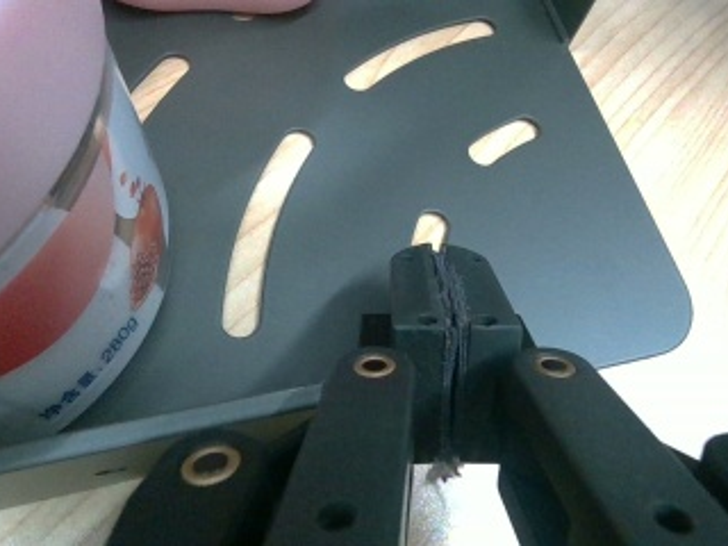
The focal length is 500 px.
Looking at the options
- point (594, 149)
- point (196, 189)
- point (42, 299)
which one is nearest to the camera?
point (42, 299)

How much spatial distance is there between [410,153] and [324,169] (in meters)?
0.024

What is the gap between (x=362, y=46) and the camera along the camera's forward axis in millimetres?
146

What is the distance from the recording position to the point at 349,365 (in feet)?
0.217

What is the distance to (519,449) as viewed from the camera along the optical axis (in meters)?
0.066

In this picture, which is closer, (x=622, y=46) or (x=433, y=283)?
(x=433, y=283)

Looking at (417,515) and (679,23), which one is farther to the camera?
(679,23)

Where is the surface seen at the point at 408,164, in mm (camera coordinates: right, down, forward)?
(12, -28, 130)

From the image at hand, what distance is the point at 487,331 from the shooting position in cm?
7.0

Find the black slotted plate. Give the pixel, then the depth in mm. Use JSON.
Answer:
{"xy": [385, 149], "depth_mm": 131}

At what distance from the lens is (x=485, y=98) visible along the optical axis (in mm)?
143

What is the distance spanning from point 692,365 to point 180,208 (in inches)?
5.09

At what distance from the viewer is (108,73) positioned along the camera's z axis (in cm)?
7.0

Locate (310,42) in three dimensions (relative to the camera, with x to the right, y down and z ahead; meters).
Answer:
(-0.015, -0.067, 0.144)

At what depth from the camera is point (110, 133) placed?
0.229 feet

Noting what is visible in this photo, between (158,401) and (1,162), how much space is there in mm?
61

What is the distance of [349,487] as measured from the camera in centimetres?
4.7

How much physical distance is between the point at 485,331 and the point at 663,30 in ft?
0.535
